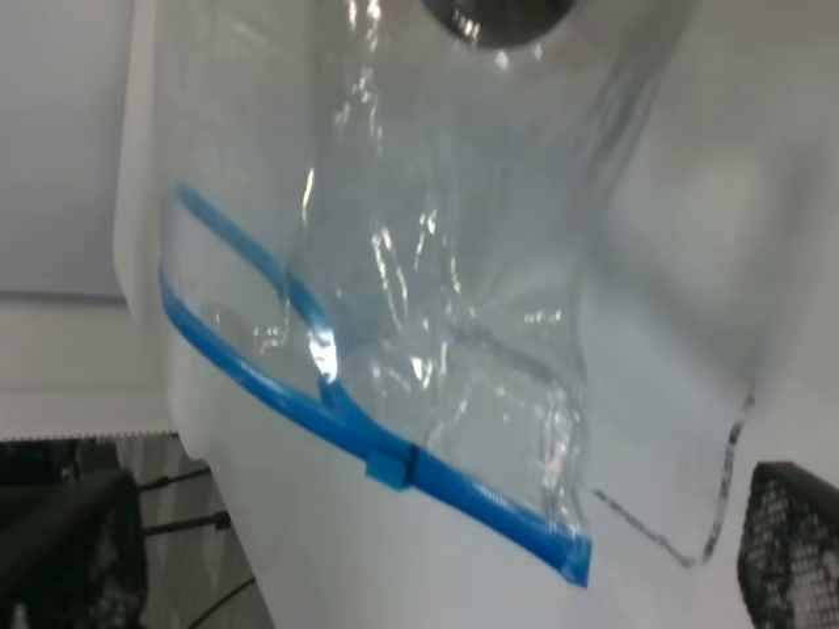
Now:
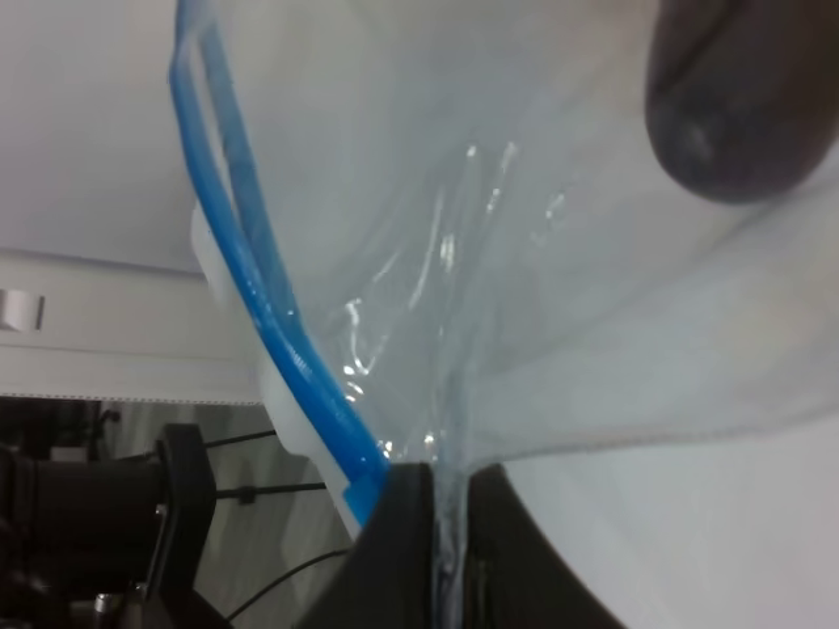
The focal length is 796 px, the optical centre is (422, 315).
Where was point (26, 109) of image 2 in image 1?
out of view
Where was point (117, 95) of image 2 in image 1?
[22, 123]
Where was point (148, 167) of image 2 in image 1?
[65, 193]
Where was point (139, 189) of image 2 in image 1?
[60, 216]
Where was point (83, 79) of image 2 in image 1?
out of view
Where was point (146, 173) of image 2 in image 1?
[64, 199]
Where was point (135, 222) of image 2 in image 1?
[62, 249]
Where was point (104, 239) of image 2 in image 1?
[33, 269]
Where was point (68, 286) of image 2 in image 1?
[10, 321]
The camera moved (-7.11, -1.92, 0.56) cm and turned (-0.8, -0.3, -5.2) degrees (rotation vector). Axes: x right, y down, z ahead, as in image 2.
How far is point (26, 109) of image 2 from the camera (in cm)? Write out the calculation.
Match in image 1: out of view, so can't triangulate
Depth ~ 78.7 cm
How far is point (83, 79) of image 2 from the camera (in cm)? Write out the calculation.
Match in image 1: out of view, so can't triangulate
Depth ~ 76.6 cm
